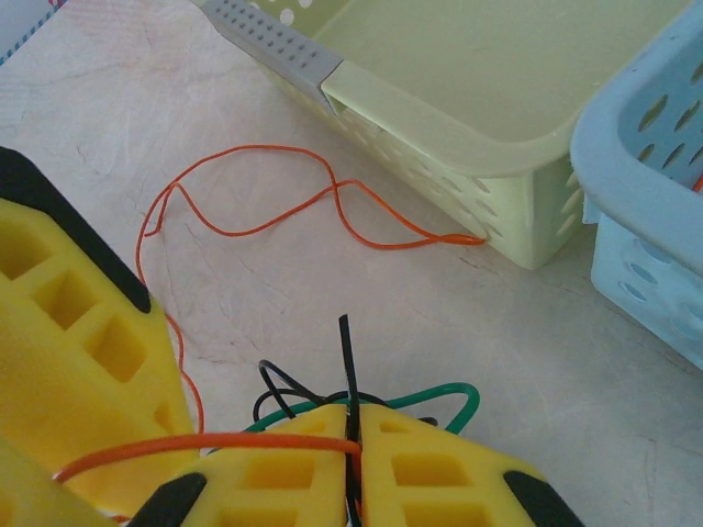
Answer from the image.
> Could you estimate how much farther pixel (x=374, y=225) is from the camera than pixel (x=344, y=410) in meters?
0.106
> Could you estimate how much farther pixel (x=587, y=70) is from the camera than pixel (x=646, y=326) in meters?
0.047
> Could you estimate how much farther pixel (x=614, y=393) is from the camera than pixel (x=548, y=143) in meters?
0.050
> Calculate the distance from pixel (x=374, y=225) to pixel (x=344, y=410). Answer in meters.
0.116
> What's the as-the-crow-flies distance from pixel (x=112, y=273) to pixel (x=587, y=70) in meters?
0.193
> Estimate the distance between the camera and pixel (x=112, y=273). Answer in meters.
0.085
> Could you tell me how far apart pixel (x=548, y=143) and pixel (x=646, y=326) really are in meters?
0.083
